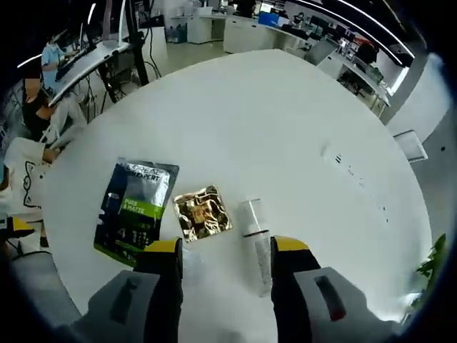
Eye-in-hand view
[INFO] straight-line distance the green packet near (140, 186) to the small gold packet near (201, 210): 9.9 centimeters.
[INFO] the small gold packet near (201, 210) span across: 6.2 centimeters.
